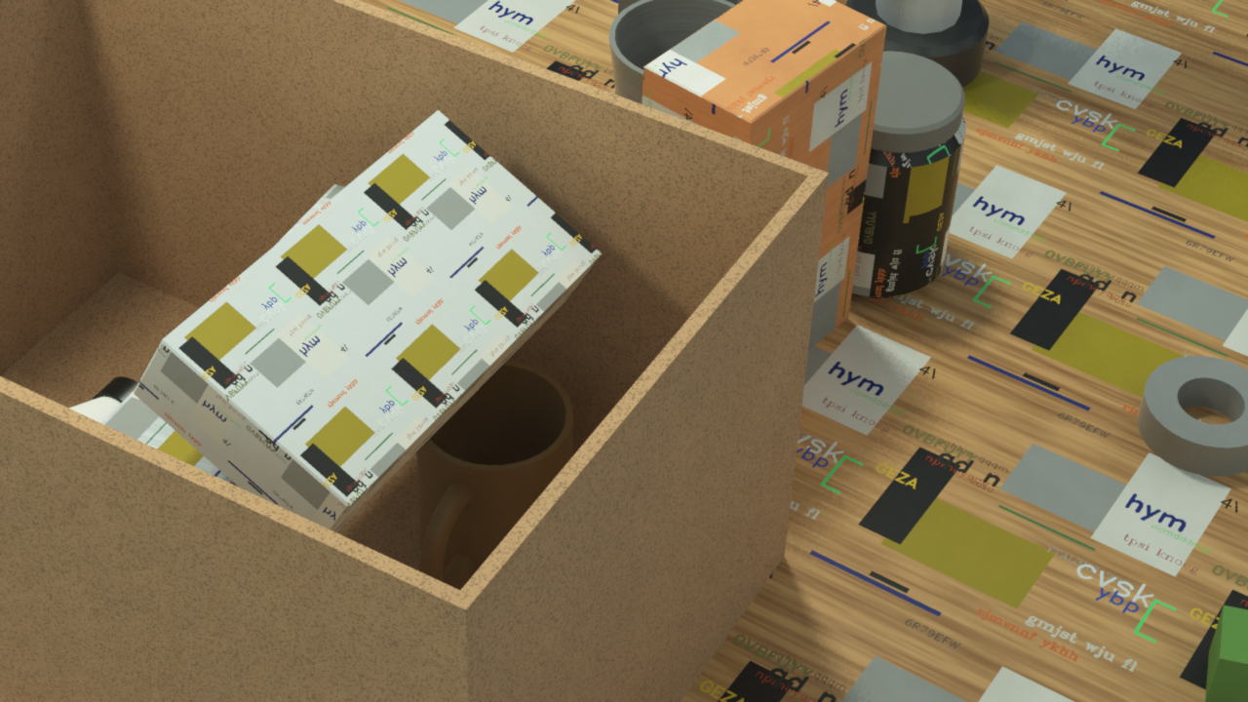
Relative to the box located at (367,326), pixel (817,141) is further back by eighteen centimetres.
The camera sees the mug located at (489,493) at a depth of ninety-seven centimetres.
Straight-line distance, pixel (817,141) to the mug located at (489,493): twenty-two centimetres.
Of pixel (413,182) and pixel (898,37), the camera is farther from pixel (898,37).
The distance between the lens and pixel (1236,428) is one hundred nine centimetres.
